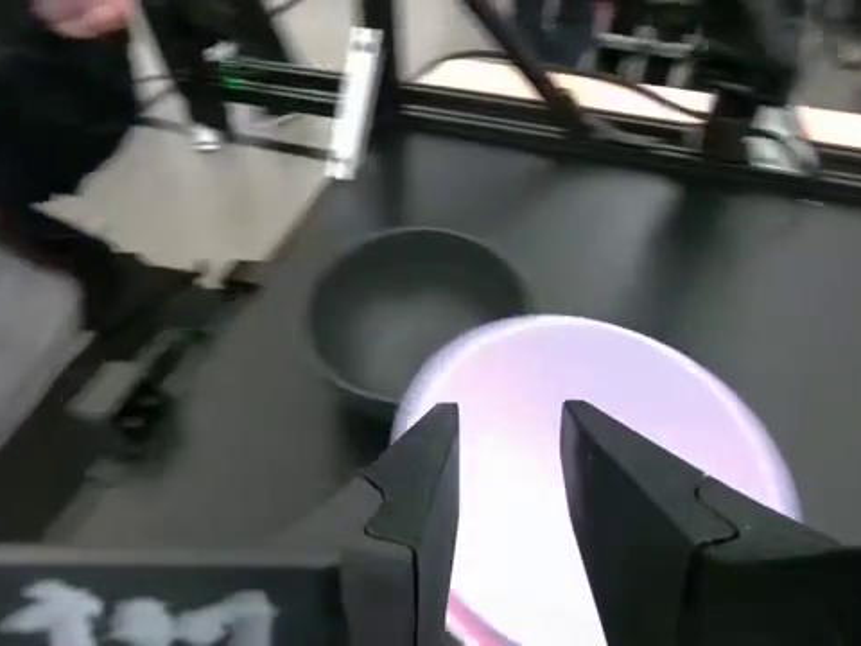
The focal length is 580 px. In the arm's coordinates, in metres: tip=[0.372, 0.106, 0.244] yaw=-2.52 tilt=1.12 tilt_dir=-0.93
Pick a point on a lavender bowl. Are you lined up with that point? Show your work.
Lavender bowl: at (684, 422)
Where the gripper would land, going straight down: below the image
Offset right in the image ≈ 0.086 m
Offset up in the image ≈ 0.082 m
Image right, in the arm's axes = (cos(yaw), sin(yaw)) = (cos(-2.52), sin(-2.52)) = (-0.813, -0.582)
Image up, in the arm's axes = (-sin(yaw), cos(yaw)) = (0.582, -0.813)
Move = offset right × image right + offset up × image up = 0.086 × (-0.813, -0.582) + 0.082 × (0.582, -0.813) = (-0.022, -0.117) m
Target = tip + move = (0.372, 0.106) + (-0.022, -0.117) = (0.350, -0.011) m
Length of the move = √((-0.022)² + (-0.117)²) = 0.119 m
Lined up (within 0.02 m)? 0.119 ≥ 0.02, so no
